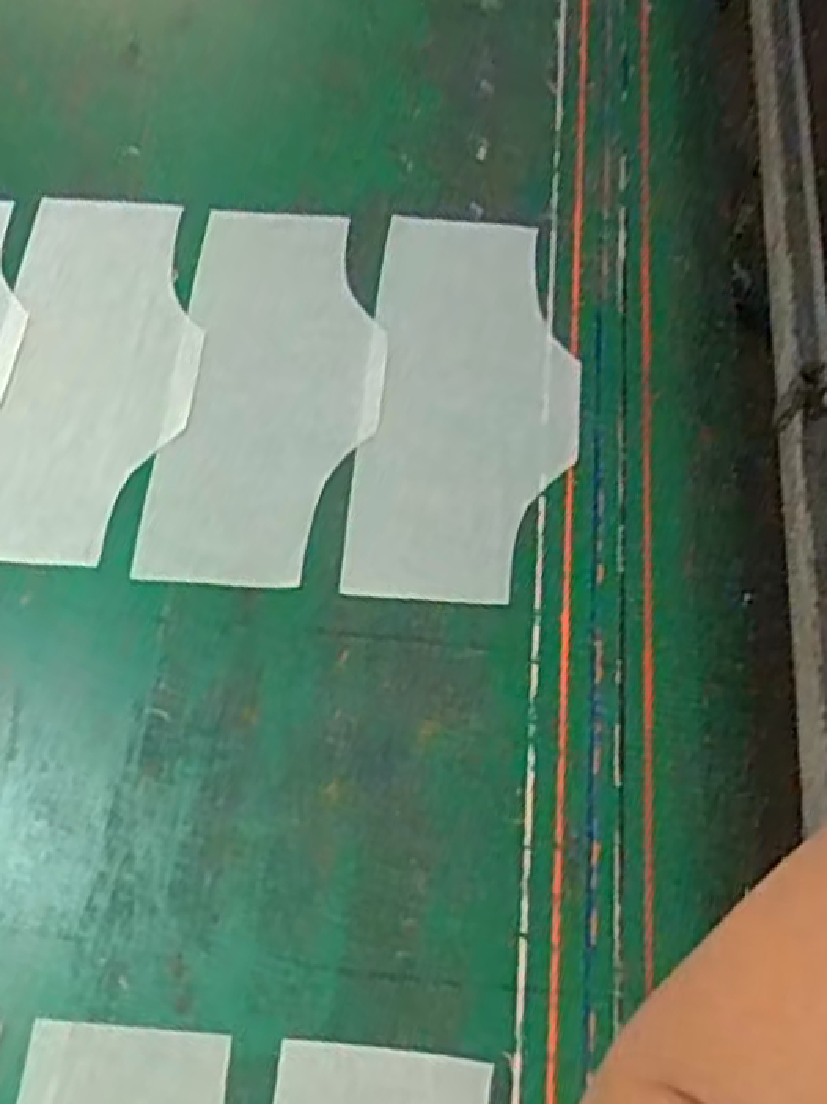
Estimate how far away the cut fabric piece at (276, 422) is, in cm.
69.3
